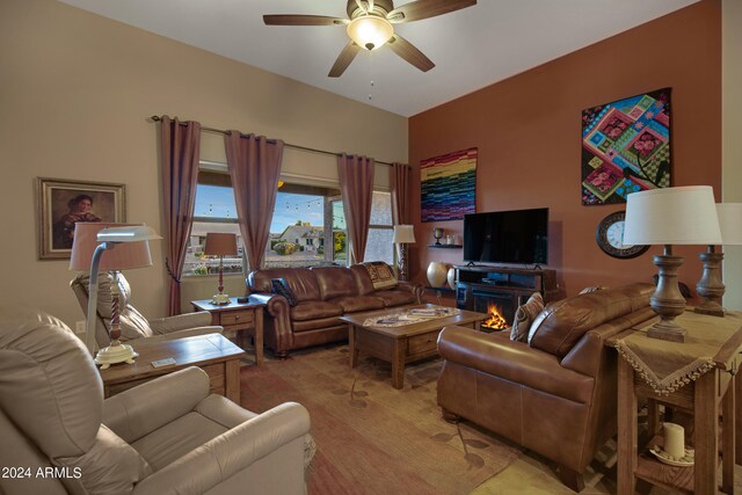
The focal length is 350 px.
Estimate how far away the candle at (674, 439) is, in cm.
164.0
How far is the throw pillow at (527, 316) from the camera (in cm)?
218.6
